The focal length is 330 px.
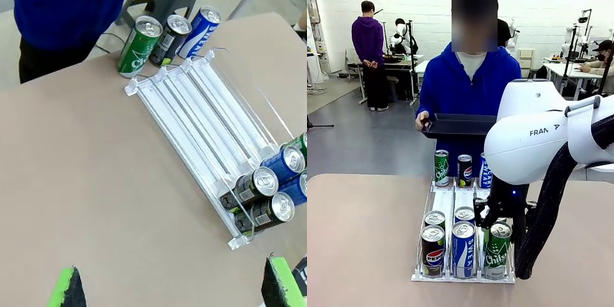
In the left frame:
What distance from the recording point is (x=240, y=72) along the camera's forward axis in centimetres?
81.3

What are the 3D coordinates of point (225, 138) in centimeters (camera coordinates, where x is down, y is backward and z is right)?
(-3.2, -69.9, 15.3)

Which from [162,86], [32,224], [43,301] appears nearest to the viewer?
[43,301]

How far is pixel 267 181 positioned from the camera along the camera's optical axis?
538mm

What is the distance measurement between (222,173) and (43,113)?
1.192ft

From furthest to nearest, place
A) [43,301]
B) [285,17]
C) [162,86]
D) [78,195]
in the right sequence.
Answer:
[285,17]
[162,86]
[78,195]
[43,301]

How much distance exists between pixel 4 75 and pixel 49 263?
1.351 metres

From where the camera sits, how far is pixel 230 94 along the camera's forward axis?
75.9 cm

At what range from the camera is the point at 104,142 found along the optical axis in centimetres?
59.7

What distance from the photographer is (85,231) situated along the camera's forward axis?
522 mm

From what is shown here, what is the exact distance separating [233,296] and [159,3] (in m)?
1.543

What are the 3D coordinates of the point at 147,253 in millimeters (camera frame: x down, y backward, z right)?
(169, -546, -9)

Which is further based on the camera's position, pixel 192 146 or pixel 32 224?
pixel 192 146

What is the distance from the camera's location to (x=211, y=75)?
760 mm

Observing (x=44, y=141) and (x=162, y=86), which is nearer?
(x=44, y=141)

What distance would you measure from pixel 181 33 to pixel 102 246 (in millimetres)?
422

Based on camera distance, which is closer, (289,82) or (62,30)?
(62,30)

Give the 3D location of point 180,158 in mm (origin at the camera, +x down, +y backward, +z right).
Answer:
(9, -643, 52)

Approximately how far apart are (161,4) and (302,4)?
2340 mm

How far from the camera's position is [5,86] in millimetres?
1532

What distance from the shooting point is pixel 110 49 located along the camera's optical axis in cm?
182.5

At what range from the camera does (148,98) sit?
0.664 metres

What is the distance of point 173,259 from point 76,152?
0.824ft
